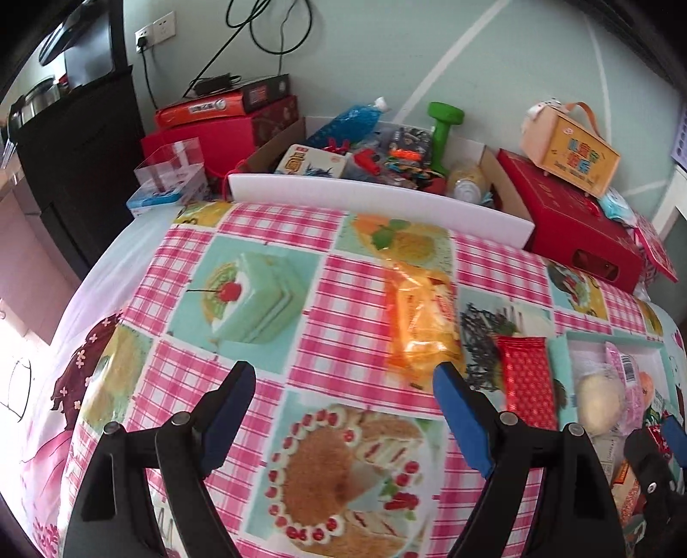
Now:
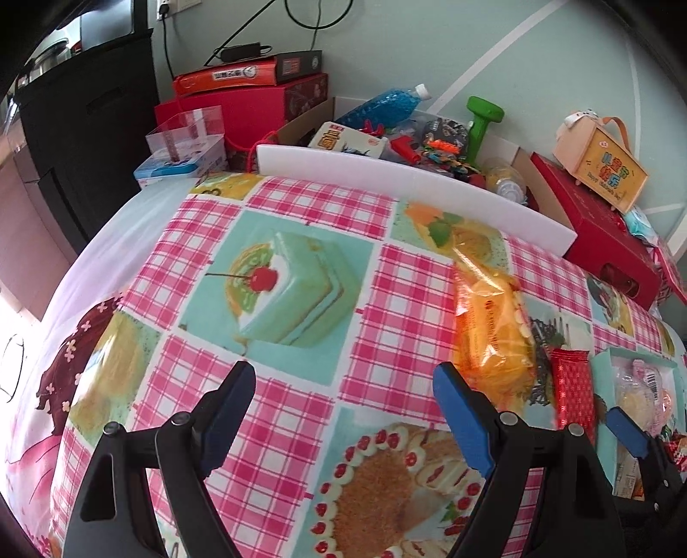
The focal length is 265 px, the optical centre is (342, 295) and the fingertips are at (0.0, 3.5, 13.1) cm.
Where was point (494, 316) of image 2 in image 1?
[414, 309]
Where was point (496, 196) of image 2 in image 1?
[443, 198]
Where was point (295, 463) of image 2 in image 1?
[252, 436]
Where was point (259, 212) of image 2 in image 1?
[228, 237]
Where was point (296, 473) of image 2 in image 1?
[253, 444]
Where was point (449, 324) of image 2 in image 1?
[385, 319]
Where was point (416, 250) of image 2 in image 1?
[357, 257]
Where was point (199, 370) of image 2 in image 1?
[183, 366]
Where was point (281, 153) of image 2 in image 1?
[249, 180]
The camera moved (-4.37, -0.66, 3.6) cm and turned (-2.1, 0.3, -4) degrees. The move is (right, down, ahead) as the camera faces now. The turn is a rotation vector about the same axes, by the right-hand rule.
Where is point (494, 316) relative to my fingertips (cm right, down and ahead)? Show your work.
Same point in image 1: (414, 309)
Lens distortion: too large to triangulate
Estimated depth: about 13.7 cm
Right of the camera: about 9.0 cm
Down from the camera: about 1.3 cm
Offset = (right, down, depth) - fingertips = (9.0, 1.3, 13.7) - (0.0, 3.5, 13.1) = (9.0, -2.2, 0.6) cm
Would closing now pinch that exact spot? no
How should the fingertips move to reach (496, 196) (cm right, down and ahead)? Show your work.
Same point in image 1: (443, 198)
Lens distortion: too large to triangulate
Estimated depth: about 23.7 cm
Right of the camera: about 16.6 cm
Down from the camera: about -10.7 cm
Offset = (right, down, depth) - fingertips = (16.6, -10.7, 23.7) - (0.0, 3.5, 13.1) = (16.6, -14.2, 10.6) cm
Would closing now pinch that exact spot? no
